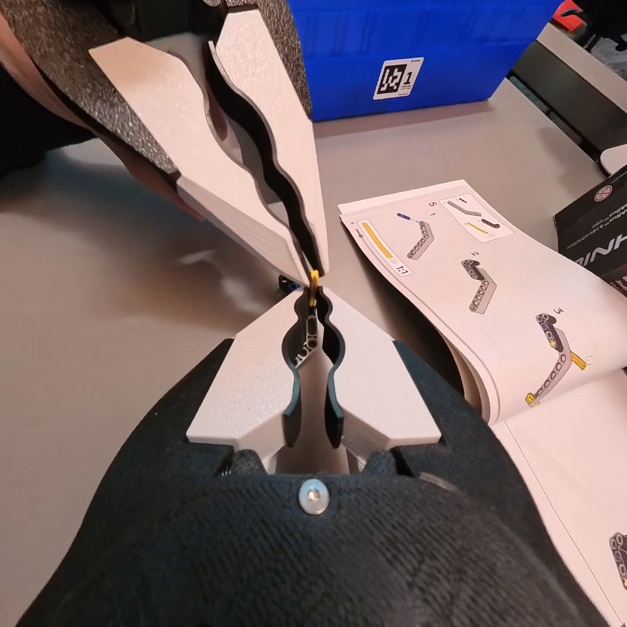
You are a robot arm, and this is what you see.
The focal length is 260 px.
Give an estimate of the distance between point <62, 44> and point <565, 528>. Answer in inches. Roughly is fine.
Roughly 11 in.
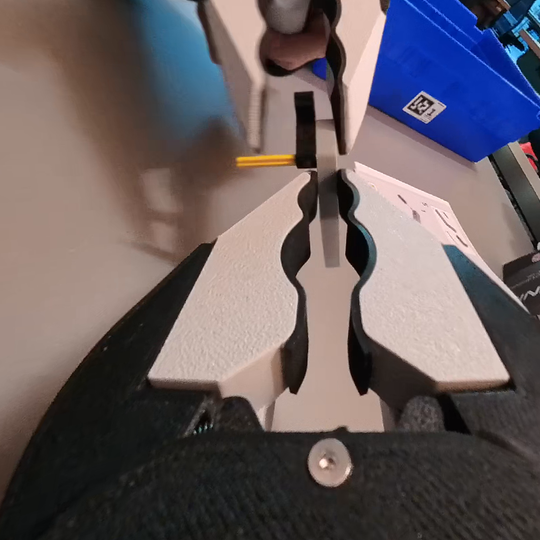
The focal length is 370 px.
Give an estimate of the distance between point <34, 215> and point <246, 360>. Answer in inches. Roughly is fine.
Roughly 5 in.
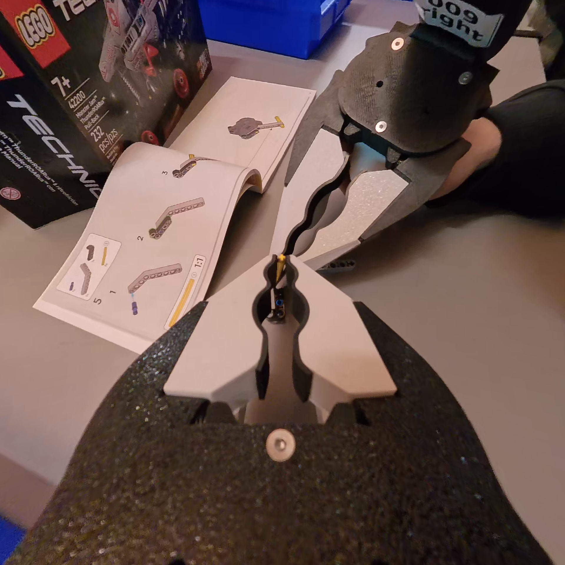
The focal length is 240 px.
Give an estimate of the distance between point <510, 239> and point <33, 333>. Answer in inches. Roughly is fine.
Roughly 16 in.
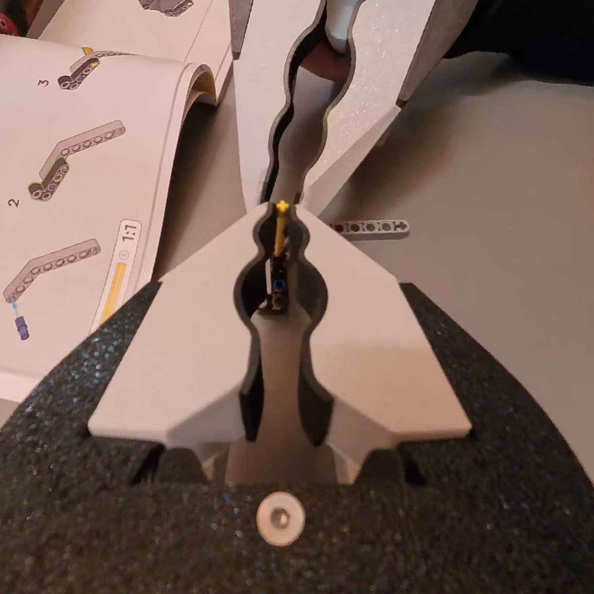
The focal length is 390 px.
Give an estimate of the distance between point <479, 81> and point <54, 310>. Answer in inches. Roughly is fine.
Roughly 11 in.
